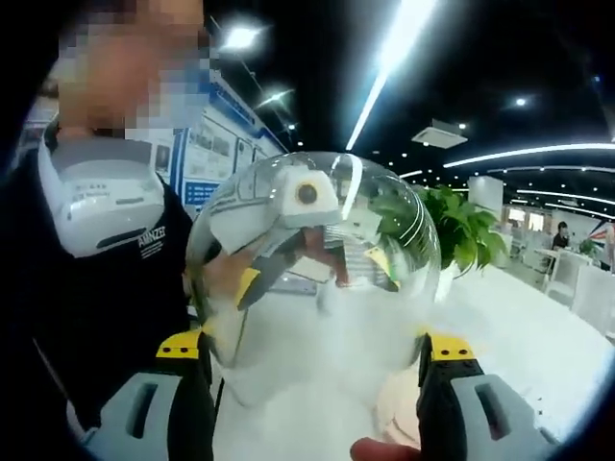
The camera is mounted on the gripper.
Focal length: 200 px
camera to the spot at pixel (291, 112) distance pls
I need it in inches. 136.8 inches, roughly.
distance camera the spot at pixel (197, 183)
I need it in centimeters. Estimated at 187.2 centimeters.
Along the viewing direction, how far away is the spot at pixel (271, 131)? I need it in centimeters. Roughly 411.0 centimeters.
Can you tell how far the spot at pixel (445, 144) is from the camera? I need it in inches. Somewhere near 127.4 inches.
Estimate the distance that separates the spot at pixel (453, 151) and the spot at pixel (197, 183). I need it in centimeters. Straight line: 490.7 centimeters.
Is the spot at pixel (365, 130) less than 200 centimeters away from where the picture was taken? nope
